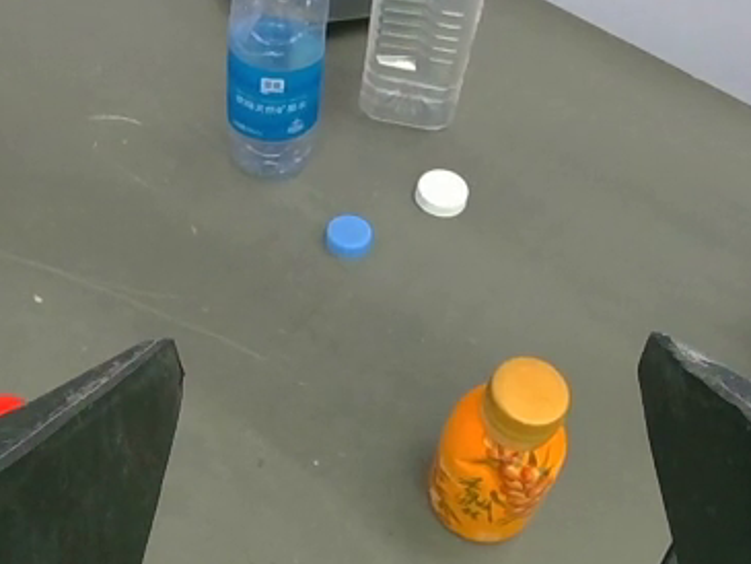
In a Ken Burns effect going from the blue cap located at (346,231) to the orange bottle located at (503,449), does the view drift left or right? Right.
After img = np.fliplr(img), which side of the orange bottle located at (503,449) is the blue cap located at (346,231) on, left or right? Right.
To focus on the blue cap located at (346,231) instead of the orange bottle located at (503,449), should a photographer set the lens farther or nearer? Farther.
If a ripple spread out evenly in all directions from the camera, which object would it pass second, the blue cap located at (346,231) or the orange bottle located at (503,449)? The blue cap.
